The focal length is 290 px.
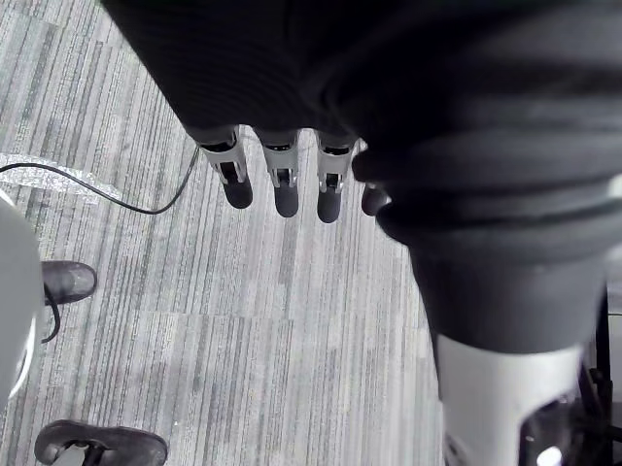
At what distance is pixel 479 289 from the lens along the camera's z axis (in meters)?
0.06

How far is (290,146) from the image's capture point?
0.405ft

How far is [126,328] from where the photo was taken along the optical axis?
537mm

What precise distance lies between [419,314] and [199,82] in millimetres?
928

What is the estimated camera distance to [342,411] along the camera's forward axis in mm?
738

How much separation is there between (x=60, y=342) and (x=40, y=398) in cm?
9.2

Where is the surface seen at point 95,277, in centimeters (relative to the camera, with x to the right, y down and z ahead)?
(-39.7, 6.0, 52.1)

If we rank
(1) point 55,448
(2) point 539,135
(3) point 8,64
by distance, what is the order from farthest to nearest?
1. (3) point 8,64
2. (1) point 55,448
3. (2) point 539,135

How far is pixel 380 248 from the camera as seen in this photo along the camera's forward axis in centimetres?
84.6

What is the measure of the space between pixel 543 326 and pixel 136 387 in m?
0.66

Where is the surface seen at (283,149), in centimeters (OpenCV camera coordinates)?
(-1.5, -4.0, 12.6)

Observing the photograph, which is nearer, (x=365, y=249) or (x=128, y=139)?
(x=128, y=139)

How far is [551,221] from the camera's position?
4.8 cm

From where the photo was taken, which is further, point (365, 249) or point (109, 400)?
point (365, 249)

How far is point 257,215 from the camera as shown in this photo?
26.52 inches

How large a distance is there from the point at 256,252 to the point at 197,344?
0.22 metres

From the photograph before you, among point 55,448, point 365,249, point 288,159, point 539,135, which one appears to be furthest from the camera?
point 365,249

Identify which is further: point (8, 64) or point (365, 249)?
point (365, 249)

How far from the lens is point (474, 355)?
62 mm

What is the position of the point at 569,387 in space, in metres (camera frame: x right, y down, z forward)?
(0.051, 0.030, 0.060)

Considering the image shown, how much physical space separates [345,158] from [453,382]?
0.10m

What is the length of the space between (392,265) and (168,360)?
60.6cm

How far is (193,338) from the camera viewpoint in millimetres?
590
